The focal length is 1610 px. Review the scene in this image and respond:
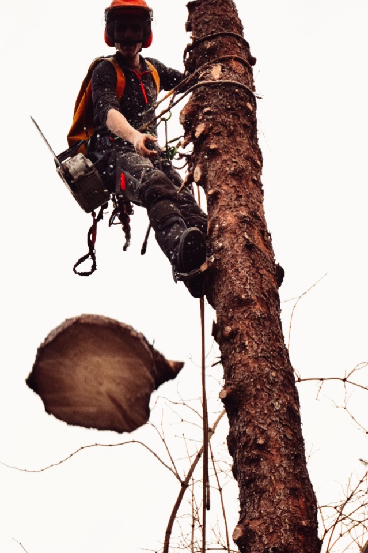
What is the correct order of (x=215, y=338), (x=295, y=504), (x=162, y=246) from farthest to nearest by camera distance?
(x=162, y=246) → (x=215, y=338) → (x=295, y=504)

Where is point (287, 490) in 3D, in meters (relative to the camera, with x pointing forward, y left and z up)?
(4.92, -0.32, -0.65)

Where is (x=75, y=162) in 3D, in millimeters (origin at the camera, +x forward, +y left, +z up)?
(8531, 575, 598)

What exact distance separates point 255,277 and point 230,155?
786mm

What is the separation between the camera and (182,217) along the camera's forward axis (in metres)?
7.15

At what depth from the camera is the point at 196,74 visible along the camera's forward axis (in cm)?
716

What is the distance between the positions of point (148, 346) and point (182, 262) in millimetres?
600

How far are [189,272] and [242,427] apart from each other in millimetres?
1214

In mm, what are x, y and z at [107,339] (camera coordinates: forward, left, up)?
(5764, 272, -227)

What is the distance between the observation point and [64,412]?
6152mm

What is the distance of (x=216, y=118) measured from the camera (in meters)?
6.73

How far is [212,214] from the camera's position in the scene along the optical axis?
20.7 feet

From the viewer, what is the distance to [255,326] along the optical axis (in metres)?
5.62

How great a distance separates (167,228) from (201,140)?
1.41 ft

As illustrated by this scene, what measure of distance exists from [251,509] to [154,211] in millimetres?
2465

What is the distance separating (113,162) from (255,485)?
143 inches

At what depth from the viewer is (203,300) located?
641 centimetres

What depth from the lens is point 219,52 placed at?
23.7 feet

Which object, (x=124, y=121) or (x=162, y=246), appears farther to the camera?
(x=124, y=121)

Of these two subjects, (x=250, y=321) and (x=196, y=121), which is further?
(x=196, y=121)

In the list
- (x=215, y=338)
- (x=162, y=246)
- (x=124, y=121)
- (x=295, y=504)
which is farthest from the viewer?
(x=124, y=121)

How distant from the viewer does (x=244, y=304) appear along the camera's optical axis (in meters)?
5.71
